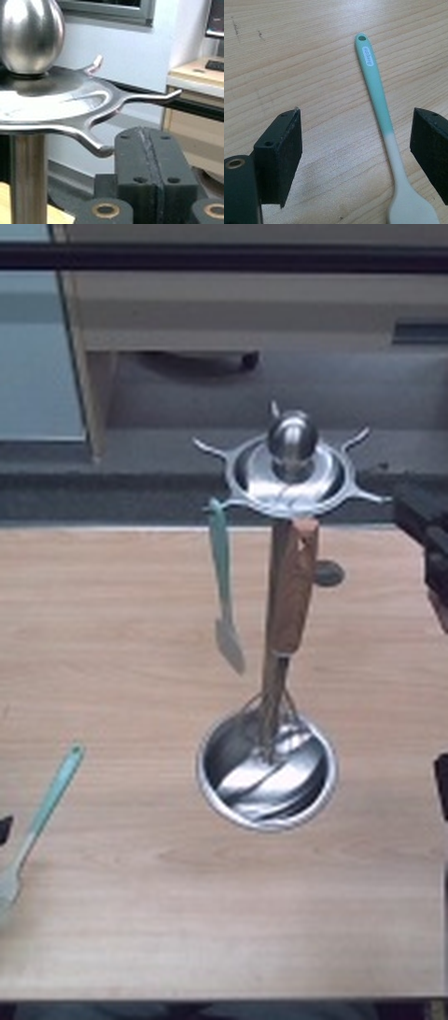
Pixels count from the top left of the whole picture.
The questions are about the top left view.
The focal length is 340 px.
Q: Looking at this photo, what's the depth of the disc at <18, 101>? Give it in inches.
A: 5.5 in
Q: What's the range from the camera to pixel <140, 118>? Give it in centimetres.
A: 163.6 cm
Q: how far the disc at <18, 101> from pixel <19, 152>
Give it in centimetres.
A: 3.2 cm
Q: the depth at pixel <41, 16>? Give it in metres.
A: 0.144 m
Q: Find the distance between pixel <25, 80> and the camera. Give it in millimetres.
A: 154 mm
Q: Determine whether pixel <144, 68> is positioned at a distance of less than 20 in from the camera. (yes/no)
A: no
